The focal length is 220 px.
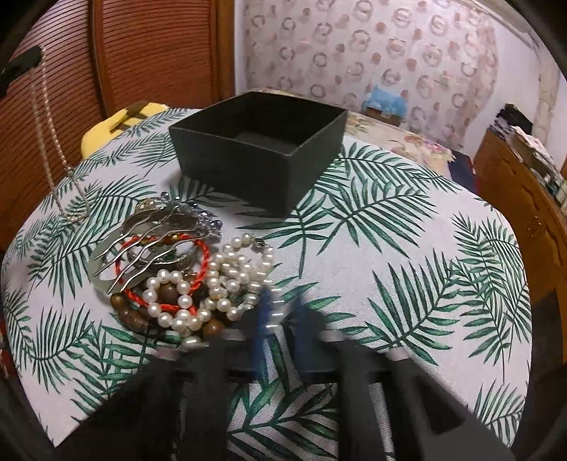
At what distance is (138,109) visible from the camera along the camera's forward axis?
1.667 ft

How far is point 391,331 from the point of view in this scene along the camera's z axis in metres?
0.117

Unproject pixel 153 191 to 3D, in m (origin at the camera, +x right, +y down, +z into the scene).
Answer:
(-0.132, -0.049, 0.193)

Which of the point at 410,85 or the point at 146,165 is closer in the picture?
the point at 146,165

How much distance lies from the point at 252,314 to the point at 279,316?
2.8 centimetres

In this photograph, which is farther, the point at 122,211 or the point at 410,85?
the point at 410,85

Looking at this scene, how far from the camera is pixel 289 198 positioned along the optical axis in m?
0.156

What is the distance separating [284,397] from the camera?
94 millimetres

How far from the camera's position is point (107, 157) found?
0.250m

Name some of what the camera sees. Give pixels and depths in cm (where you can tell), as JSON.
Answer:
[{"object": "open black box", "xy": [258, 142]}, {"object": "leaf-print counter", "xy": [389, 255], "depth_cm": 15.2}]

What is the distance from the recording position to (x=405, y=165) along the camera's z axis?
0.751 feet

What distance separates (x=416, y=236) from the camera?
0.538ft

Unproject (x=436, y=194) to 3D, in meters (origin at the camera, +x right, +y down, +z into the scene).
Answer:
(0.177, -0.051, 0.203)

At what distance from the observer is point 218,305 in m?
0.108

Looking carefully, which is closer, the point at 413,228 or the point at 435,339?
the point at 435,339

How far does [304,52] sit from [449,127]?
4.734ft

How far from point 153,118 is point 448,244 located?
521 mm

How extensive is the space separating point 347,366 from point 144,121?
502 mm
